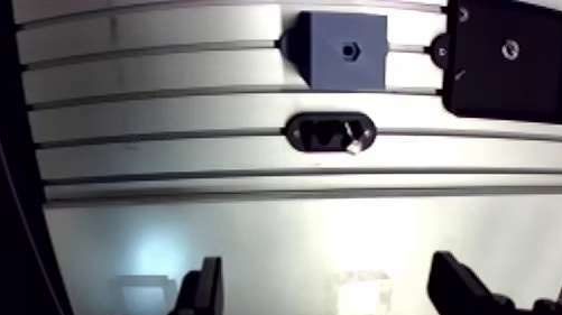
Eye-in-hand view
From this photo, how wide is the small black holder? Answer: Around 4.5 cm.
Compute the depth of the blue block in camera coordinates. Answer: Around 38.4 cm.
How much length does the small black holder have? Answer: Around 10.9 cm.
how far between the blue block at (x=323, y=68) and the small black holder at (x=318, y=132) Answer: Around 10.2 cm.
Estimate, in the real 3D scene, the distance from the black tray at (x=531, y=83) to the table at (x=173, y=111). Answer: Around 45.0 cm.
